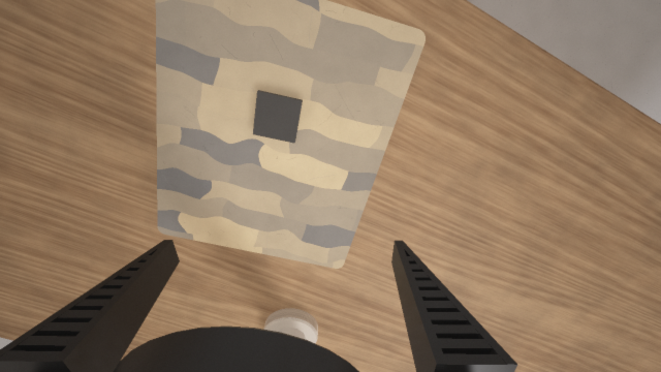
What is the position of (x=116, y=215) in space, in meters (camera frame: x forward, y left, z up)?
(0.383, 0.289, -0.040)

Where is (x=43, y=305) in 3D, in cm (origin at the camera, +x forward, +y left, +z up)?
(45.8, 46.2, -19.2)

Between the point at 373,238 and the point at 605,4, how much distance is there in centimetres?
99.1

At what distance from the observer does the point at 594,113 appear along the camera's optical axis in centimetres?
32.4

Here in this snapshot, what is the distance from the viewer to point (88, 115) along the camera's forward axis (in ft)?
1.062

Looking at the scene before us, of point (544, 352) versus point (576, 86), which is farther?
point (544, 352)

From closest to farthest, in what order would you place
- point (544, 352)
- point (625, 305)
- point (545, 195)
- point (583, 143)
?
point (583, 143) → point (545, 195) → point (625, 305) → point (544, 352)

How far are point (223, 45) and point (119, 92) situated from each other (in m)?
0.131

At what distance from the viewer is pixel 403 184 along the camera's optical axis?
36.4cm

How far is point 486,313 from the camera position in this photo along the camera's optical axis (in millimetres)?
470

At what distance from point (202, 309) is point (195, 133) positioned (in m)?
0.297

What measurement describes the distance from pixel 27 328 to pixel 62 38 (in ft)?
1.634

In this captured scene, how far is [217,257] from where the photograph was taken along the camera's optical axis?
41.6cm

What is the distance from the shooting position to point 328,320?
0.477 m

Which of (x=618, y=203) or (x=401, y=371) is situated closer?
(x=618, y=203)

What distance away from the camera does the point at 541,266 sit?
16.73 inches

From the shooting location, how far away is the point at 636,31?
32.29 inches
